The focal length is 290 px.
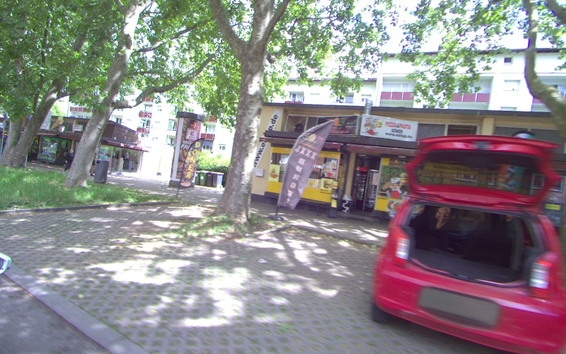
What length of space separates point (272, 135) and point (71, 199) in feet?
22.9

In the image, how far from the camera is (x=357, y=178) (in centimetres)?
1457

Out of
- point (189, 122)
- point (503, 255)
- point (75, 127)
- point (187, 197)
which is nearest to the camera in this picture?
point (503, 255)

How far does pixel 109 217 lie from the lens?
7.14m

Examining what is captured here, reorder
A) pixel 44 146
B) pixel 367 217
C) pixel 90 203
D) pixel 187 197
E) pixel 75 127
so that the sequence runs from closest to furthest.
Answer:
pixel 90 203, pixel 367 217, pixel 187 197, pixel 75 127, pixel 44 146

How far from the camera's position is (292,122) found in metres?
13.1

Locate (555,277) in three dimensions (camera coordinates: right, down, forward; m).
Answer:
(2.23, 0.73, 2.39)

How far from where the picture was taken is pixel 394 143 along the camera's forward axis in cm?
998

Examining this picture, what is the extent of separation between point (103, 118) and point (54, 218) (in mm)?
4083

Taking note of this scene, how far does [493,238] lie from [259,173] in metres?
10.5

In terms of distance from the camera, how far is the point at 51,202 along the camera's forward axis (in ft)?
24.5

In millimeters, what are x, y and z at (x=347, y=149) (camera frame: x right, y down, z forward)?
(2372, -1273, 10954)

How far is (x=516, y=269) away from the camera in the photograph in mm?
3483

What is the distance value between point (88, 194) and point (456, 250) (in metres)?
9.16

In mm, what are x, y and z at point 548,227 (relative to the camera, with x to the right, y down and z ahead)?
(2290, 355, 2525)

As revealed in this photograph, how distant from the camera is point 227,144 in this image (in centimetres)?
4666

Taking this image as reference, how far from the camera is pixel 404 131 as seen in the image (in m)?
10.4

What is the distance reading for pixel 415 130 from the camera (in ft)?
34.0

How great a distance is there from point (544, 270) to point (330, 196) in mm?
8699

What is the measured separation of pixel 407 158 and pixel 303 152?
164 inches

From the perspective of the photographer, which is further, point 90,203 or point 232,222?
point 90,203

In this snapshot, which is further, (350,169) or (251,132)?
(350,169)

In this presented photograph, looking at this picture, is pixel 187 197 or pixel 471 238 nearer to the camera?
pixel 471 238
